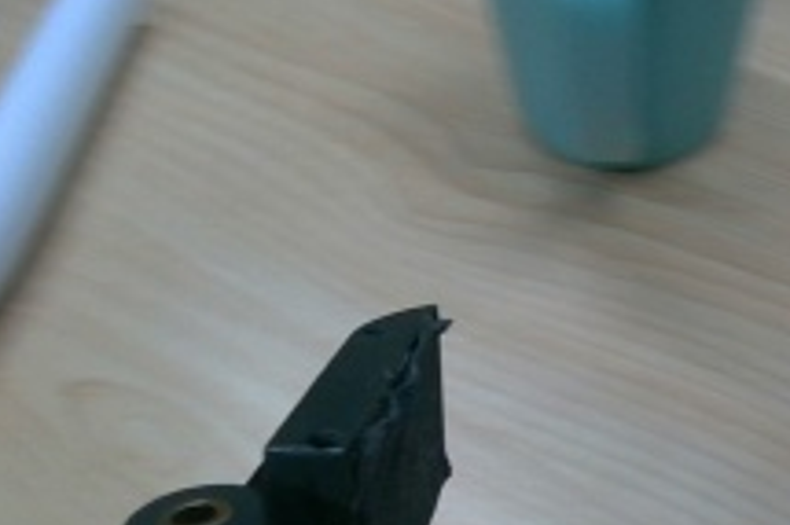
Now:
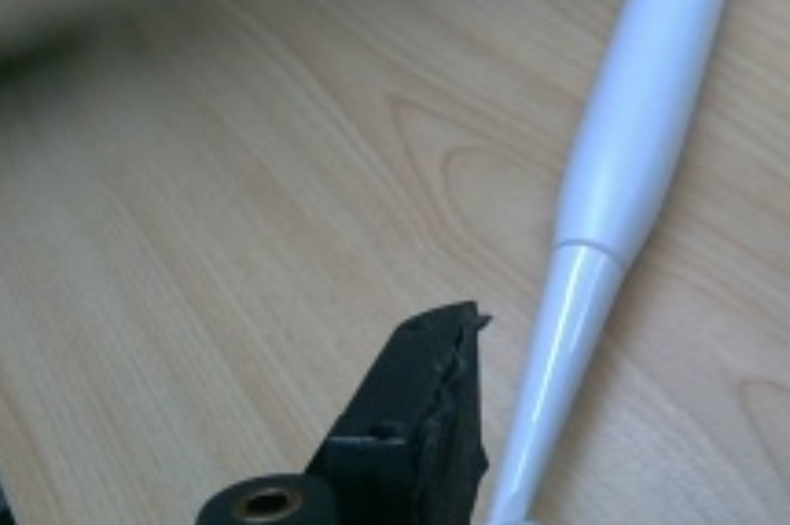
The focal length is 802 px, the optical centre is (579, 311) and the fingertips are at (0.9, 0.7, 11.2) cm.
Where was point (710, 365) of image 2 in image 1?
[49, 378]
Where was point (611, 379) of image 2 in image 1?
out of view
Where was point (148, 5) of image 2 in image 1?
out of view
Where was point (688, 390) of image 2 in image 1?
[28, 400]
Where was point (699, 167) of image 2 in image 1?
[65, 228]
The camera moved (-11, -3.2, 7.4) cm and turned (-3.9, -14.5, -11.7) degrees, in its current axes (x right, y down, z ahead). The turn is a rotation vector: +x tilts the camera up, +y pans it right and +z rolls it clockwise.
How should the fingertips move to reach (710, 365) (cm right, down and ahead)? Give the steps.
Match in image 1: (49, 378)
Lens distortion: small
Corrected for the turn = (49, 378) rotated by (3.9, 14.5, 11.7) degrees = (305, 242)
Disparity in x = 305 - 710 = -405 px
Pixels from centre = 305 - 579 = -274 px
Depth = (focal length * move right - pixels from centre * move ahead) / disparity = (802 * (-11) - (-274) * 7.4) / (-405) = (-8822 - (-2027.6)) / (-405) = -6794.4 / (-405) = 16.8 cm
Right of the camera = (x - centre x) * depth / focal length = (710 - 579) * 16.8 / 802 = 2.7 cm
Down from the camera = (y - centre y) * depth / focal length = (365 - 311) * 16.8 / 802 = 1.1 cm
Offset = (right, down, depth) - fingertips = (2.7, 1.1, 16.8) - (0.9, 0.7, 11.2) = (1.8, 0.4, 5.6) cm
Would the fingertips close on that exact spot? no
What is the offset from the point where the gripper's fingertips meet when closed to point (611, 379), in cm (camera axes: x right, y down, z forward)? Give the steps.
Match in image 1: out of view, so can't triangulate
Depth by eye ≈ 16.6 cm
Right of the camera = (x - centre x) * depth / focal length = (611 - 579) * 16.6 / 802 = 0.7 cm
Down from the camera = (y - centre y) * depth / focal length = (379 - 311) * 16.6 / 802 = 1.4 cm
Offset = (right, down, depth) - fingertips = (0.7, 1.4, 16.6) - (0.9, 0.7, 11.2) = (-0.2, 0.7, 5.4) cm
Would the fingertips close on that exact spot? no
